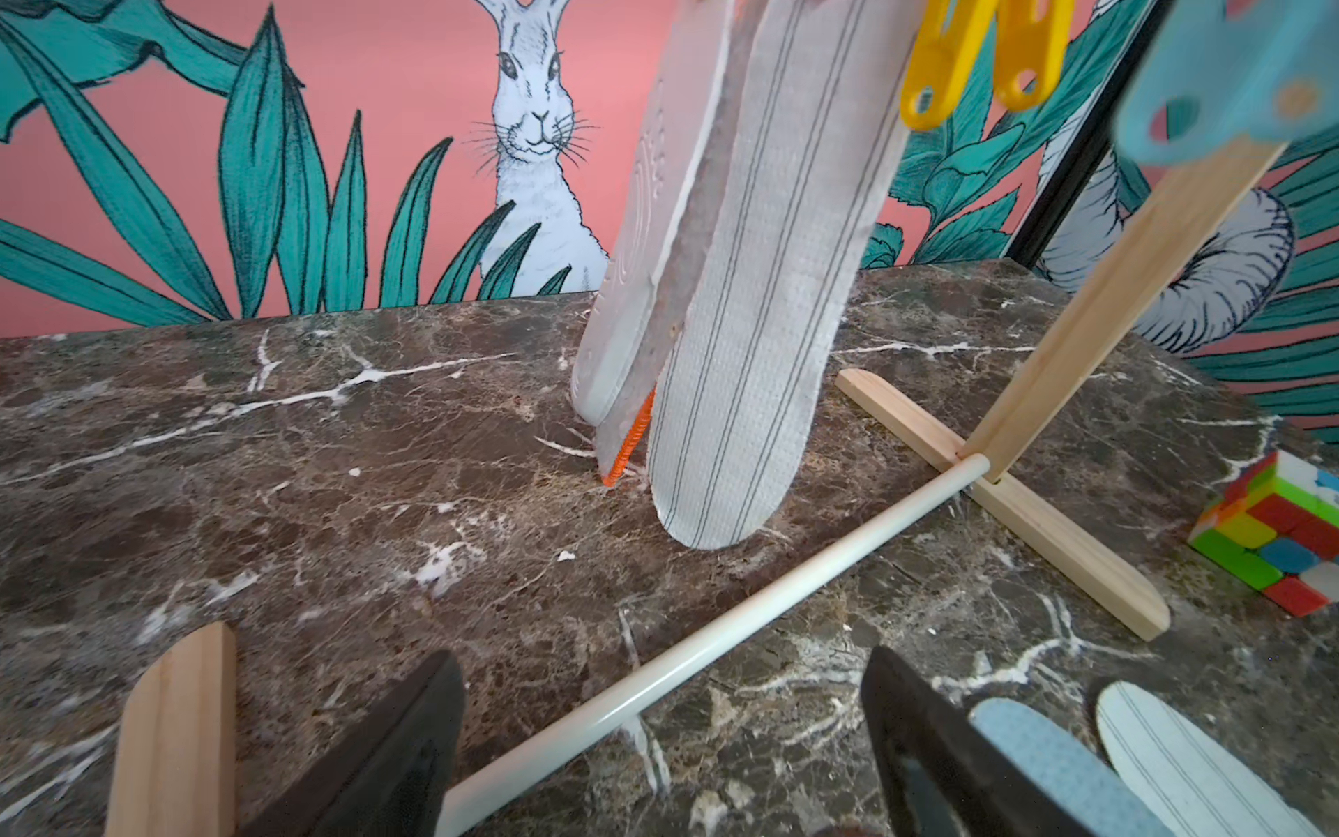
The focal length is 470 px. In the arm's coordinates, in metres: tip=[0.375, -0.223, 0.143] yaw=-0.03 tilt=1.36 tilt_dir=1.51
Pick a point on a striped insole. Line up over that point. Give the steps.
Striped insole: at (754, 305)
Where the gripper would land: (616, 832)
Error right in the image ≈ 0.030 m
Error up in the image ≈ 0.103 m
Image right, in the arm's axes = (cos(yaw), sin(yaw)) = (cos(-0.03), sin(-0.03)) = (1.000, -0.030)
Image up, in the arm's axes = (-sin(yaw), cos(yaw)) = (0.030, 1.000)
Move = error right * image right + error up * image up = 0.030 * (1.000, -0.030) + 0.103 * (0.030, 1.000) = (0.033, 0.102) m
Goal = tip + move = (0.375, -0.223) + (0.033, 0.102) = (0.408, -0.121) m
Distance to move = sqrt(0.033^2 + 0.102^2) = 0.107 m
Already lined up (within 0.02 m)? 0.107 >= 0.02, so no
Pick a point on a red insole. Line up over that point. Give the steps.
Red insole: at (625, 451)
Where the gripper would land: (616, 832)
Error right in the image ≈ -0.008 m
Error up in the image ≈ 0.141 m
Image right, in the arm's axes = (cos(yaw), sin(yaw)) = (cos(-0.03), sin(-0.03)) = (1.000, -0.030)
Image up, in the arm's axes = (-sin(yaw), cos(yaw)) = (0.030, 1.000)
Move = error right * image right + error up * image up = -0.008 * (1.000, -0.030) + 0.141 * (0.030, 1.000) = (-0.004, 0.141) m
Goal = tip + move = (0.375, -0.223) + (-0.004, 0.141) = (0.371, -0.082) m
Distance to move = sqrt((-0.004)^2 + 0.141^2) = 0.141 m
Already lined up (within 0.02 m)? 0.141 >= 0.02, so no
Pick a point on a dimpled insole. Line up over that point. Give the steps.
Dimpled insole: at (638, 238)
Where the gripper would land: (616, 832)
Error right in the image ≈ -0.011 m (measured parallel to the ground, though from here the point appears right of the landing spot)
Error up in the image ≈ 0.174 m
Image right, in the arm's axes = (cos(yaw), sin(yaw)) = (cos(-0.03), sin(-0.03)) = (1.000, -0.030)
Image up, in the arm's axes = (-sin(yaw), cos(yaw)) = (0.030, 1.000)
Move = error right * image right + error up * image up = -0.011 * (1.000, -0.030) + 0.174 * (0.030, 1.000) = (-0.006, 0.174) m
Goal = tip + move = (0.375, -0.223) + (-0.006, 0.174) = (0.369, -0.049) m
Distance to move = sqrt((-0.006)^2 + 0.174^2) = 0.174 m
Already lined up (within 0.02 m)? 0.174 >= 0.02, so no
